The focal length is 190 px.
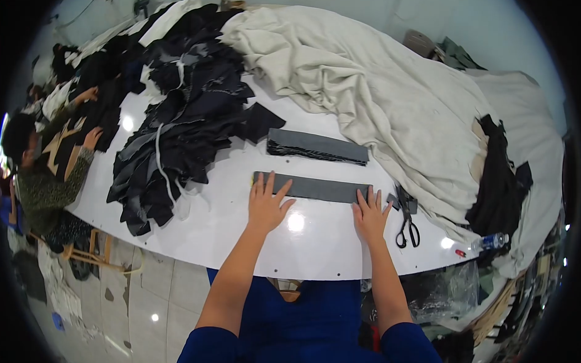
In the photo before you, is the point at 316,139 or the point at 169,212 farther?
the point at 316,139

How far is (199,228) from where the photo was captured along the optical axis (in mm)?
455

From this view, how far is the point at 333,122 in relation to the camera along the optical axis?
24.84 inches

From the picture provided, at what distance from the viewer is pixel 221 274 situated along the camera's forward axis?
1.064 ft

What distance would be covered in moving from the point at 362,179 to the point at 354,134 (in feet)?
0.51

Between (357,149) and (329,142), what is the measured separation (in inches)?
3.76

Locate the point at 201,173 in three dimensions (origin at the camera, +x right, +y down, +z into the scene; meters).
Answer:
(-0.232, -0.020, 0.456)

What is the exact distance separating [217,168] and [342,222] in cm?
38.8

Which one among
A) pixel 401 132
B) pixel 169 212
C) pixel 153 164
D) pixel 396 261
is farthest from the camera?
pixel 401 132

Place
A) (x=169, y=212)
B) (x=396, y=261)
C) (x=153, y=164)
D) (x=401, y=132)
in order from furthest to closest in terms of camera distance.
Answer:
(x=401, y=132)
(x=396, y=261)
(x=169, y=212)
(x=153, y=164)

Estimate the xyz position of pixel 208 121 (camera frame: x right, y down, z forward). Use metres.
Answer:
(-0.194, -0.142, 0.404)

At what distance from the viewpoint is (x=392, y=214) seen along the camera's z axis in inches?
21.08

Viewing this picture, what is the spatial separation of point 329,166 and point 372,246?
26.5 cm

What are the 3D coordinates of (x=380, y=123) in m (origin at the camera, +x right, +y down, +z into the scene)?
(0.297, -0.191, 0.552)

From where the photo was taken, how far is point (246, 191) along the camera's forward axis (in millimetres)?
512

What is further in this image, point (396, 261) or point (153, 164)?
point (396, 261)

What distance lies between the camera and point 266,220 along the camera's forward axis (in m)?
0.46

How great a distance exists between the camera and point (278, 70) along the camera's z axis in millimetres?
567

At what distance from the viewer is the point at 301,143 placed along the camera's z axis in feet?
1.86

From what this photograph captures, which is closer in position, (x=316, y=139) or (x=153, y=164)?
(x=153, y=164)

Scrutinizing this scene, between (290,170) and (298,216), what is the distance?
13.3cm

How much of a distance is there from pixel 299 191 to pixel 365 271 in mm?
296

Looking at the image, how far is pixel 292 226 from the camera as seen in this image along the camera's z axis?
0.48 m
